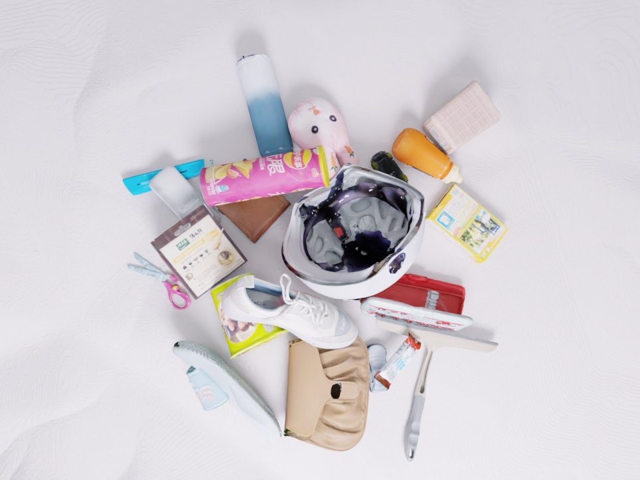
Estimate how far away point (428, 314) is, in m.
1.067
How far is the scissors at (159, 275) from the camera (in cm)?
107.9
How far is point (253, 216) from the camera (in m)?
1.090
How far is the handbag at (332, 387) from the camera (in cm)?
107.4
